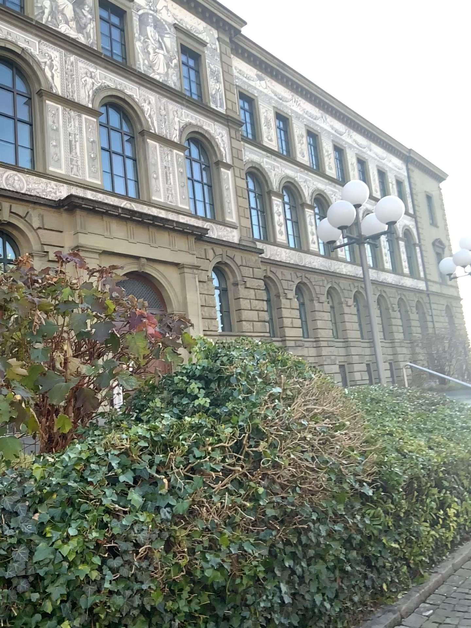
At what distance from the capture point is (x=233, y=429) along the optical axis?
3.03 metres

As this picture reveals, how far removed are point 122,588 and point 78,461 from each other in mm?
598

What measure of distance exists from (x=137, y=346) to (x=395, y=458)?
8.06ft

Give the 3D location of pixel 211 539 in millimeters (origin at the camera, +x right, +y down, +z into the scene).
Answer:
(-117, 1165, 2613)

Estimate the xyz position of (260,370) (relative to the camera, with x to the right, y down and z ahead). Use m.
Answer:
(0.19, 0.46, 3.77)

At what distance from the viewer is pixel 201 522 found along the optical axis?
2.63 m

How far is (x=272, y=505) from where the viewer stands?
3.10 m

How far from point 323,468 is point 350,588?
79 centimetres

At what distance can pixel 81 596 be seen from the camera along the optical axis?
2.08 m

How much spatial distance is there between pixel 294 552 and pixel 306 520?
0.74ft

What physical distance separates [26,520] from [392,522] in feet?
9.74

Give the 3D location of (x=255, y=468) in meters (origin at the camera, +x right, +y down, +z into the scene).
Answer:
(0.13, 0.99, 3.19)

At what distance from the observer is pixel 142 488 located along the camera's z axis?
8.00 feet

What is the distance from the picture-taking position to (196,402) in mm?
3088

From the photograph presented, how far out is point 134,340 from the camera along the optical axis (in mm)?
3461

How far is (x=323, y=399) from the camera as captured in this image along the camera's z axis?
404 centimetres

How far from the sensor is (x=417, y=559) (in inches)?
160
